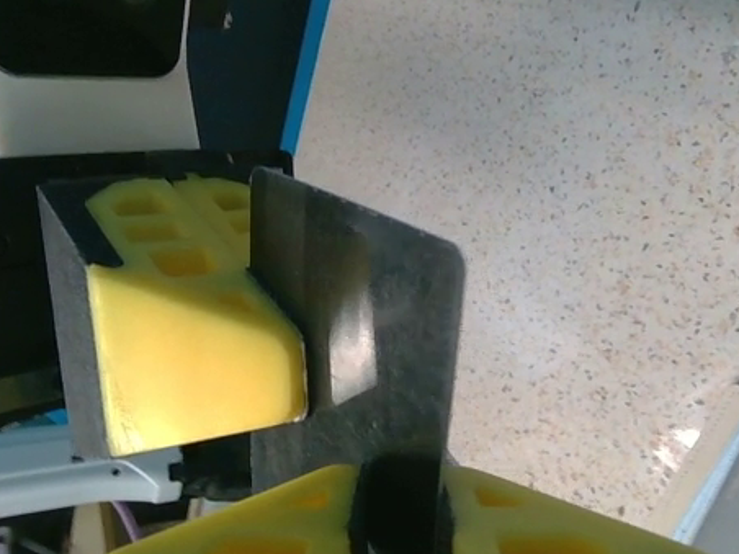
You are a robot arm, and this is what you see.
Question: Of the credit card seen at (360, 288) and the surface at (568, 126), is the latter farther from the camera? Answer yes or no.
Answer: yes

